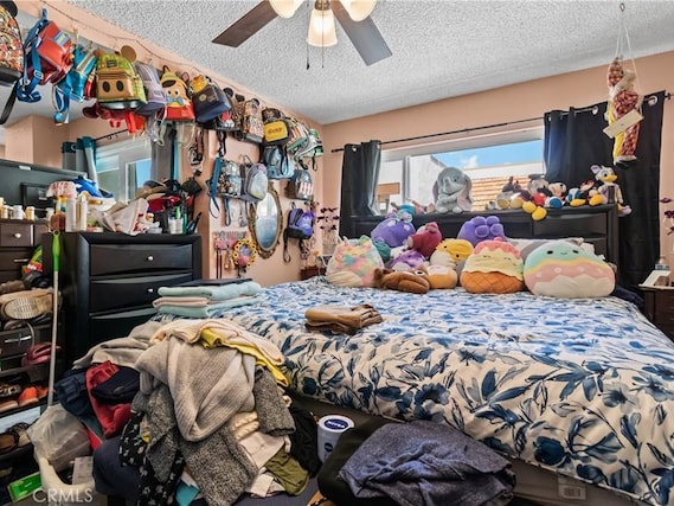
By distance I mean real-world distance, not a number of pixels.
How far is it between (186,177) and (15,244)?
1204 mm

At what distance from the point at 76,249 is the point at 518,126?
3410 millimetres

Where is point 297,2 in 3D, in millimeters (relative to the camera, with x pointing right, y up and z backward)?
(-187, 1182, -1677)

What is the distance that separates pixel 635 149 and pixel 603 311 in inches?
69.5

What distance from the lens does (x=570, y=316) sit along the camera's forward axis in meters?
1.43

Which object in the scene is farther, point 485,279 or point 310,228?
point 310,228

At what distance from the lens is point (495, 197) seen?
3175 millimetres

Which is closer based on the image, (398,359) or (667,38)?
(398,359)

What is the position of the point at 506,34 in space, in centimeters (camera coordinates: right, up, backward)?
(114, 147, -245)

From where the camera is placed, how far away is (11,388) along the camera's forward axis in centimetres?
158

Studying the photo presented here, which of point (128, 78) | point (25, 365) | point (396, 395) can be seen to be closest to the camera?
point (396, 395)

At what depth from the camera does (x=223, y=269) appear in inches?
118

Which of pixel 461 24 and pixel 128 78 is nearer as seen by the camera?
pixel 128 78

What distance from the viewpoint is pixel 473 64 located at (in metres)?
2.83

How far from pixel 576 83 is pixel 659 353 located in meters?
2.81

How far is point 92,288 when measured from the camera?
5.89 feet

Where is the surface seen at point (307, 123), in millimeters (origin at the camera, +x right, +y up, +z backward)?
(-342, 1466, -4033)

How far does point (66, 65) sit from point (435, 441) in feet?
7.71

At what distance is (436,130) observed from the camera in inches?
139

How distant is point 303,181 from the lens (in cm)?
373

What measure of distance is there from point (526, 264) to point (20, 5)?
3116 mm

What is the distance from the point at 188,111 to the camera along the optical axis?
2.41 metres

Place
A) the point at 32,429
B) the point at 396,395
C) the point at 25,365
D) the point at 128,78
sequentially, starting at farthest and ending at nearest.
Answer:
1. the point at 128,78
2. the point at 25,365
3. the point at 32,429
4. the point at 396,395
